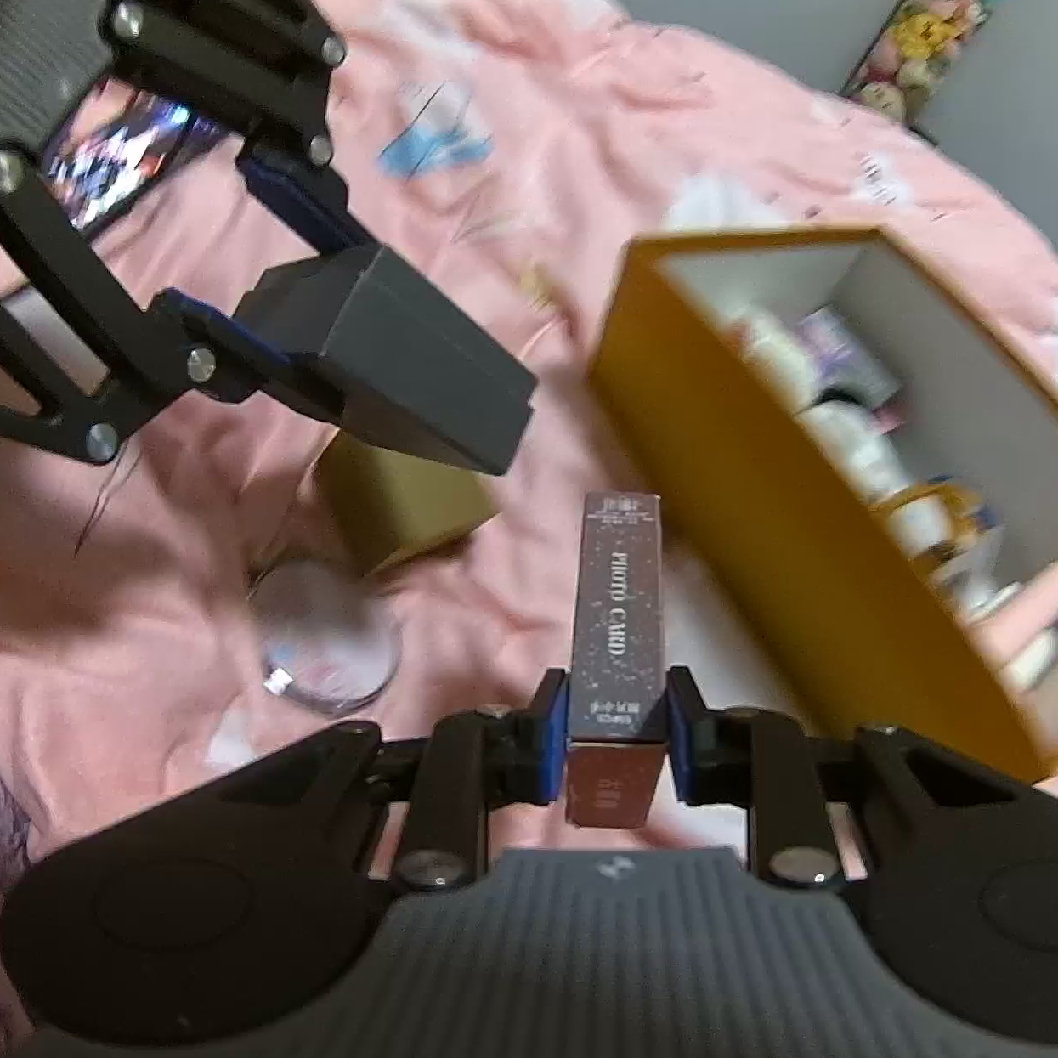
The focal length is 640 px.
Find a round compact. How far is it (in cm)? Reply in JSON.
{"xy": [327, 653], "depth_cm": 22.8}
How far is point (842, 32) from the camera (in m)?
1.484
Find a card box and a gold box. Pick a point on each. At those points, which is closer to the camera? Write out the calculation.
Card box: at (616, 614), depth ≈ 13.5 cm
Gold box: at (399, 504), depth ≈ 23.8 cm
Depths: 13.5 < 23.8
Closer to the camera: card box
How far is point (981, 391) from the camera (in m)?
0.345
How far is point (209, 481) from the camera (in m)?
0.212
